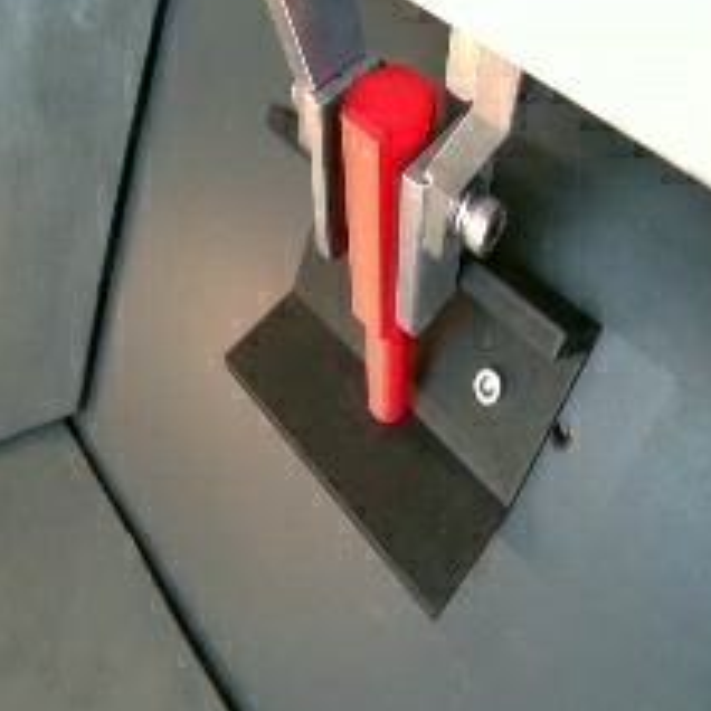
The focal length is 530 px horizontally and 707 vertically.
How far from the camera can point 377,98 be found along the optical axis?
12.3 centimetres

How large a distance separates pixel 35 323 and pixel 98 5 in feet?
0.515

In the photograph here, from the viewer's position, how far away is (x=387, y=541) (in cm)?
18.3

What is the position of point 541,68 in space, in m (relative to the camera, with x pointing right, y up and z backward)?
(0.024, 0.028, -0.069)

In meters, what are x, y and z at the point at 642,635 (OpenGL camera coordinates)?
(0.095, -0.069, -0.169)

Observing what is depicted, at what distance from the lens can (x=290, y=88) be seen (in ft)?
0.808

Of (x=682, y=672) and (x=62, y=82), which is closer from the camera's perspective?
(x=682, y=672)

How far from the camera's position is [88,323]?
346mm

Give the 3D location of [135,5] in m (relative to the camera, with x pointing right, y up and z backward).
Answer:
(-0.121, 0.145, -0.290)

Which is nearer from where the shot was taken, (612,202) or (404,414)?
(612,202)

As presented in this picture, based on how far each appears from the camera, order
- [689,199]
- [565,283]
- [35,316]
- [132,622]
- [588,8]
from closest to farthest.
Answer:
[588,8], [689,199], [565,283], [132,622], [35,316]

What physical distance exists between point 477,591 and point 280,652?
119 millimetres

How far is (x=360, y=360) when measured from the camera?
0.221 m

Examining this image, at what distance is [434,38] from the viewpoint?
20.3 cm

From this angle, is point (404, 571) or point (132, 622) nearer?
point (404, 571)

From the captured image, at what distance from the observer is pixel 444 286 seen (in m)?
0.137

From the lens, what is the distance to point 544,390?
0.177 metres

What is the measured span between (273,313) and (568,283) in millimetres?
124

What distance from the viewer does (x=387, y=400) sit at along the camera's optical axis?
19.2 centimetres

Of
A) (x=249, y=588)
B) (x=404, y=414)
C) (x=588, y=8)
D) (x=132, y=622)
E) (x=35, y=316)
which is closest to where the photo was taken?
(x=588, y=8)

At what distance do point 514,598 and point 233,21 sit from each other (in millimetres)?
241

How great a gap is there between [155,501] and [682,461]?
28.6 cm

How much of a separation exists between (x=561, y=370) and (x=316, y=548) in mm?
133
